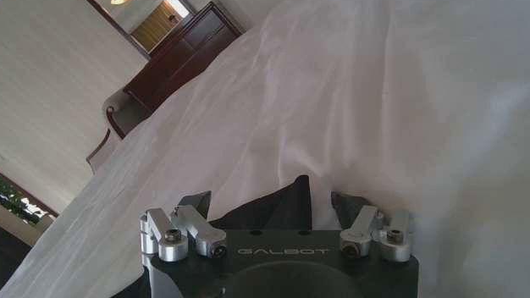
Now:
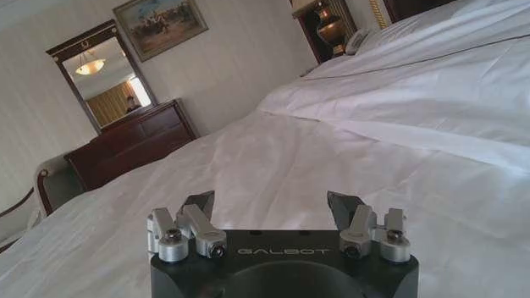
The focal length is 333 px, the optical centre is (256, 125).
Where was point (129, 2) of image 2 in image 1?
out of view
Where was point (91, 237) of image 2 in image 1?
[134, 177]
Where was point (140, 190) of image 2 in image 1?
[183, 108]
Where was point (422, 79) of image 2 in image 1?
out of view
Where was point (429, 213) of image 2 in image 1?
out of view
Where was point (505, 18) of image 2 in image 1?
out of view
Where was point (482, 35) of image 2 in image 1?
out of view
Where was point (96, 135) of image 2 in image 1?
[146, 61]
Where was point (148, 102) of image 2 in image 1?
[186, 13]
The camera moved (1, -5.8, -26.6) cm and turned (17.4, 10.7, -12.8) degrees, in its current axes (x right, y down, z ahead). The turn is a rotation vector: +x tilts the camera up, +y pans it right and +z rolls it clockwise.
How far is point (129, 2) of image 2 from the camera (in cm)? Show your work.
Same point in image 1: out of view, so can't triangulate
Depth: about 345.1 cm
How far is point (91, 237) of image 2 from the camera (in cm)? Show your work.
Same point in image 1: (134, 177)
Lens distortion: small
With the camera's turn undone = (134, 177) rotated by (-17.4, -10.7, 12.8) degrees = (18, 257)
Parallax in x = 18 - 91 = -73 px
Pixels from centre = 18 - 256 = -238 px
Depth = (focal length * move right - pixels from centre * move ahead) / parallax = (333 * 1 - (-238) * (-26.6)) / (-73) = (333 - 6330.8) / (-73) = -5997.8 / (-73) = 82.2 cm
